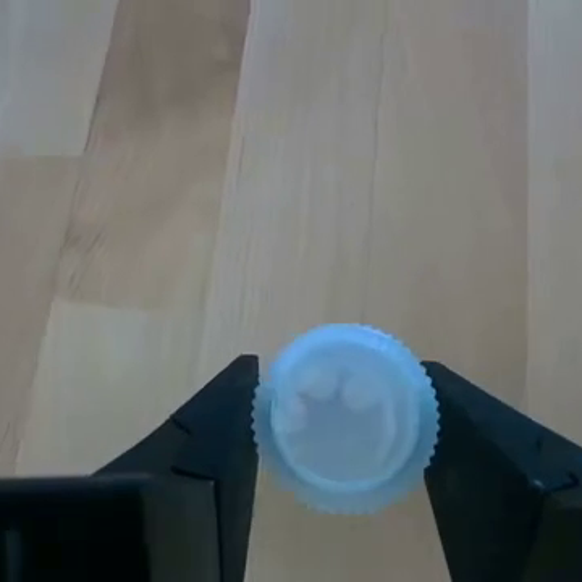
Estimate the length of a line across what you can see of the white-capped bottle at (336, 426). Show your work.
Real size: about 3.1 cm
Opposite edges: (279, 473), (419, 361)
Size in pixels = sqrt((419 - 279)^2 + (473 - 361)^2) = 179 px
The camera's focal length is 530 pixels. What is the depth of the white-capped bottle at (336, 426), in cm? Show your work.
Depth = focal length * real size / size in pixels = 530 * 3.1 / 179 = 9.2 cm
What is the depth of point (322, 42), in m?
0.176
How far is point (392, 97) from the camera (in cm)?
16.9
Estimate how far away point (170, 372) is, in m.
0.152
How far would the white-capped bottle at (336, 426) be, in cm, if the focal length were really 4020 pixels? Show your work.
Depth = focal length * real size / size in pixels = 4020 * 3.1 / 179 = 69.6 cm
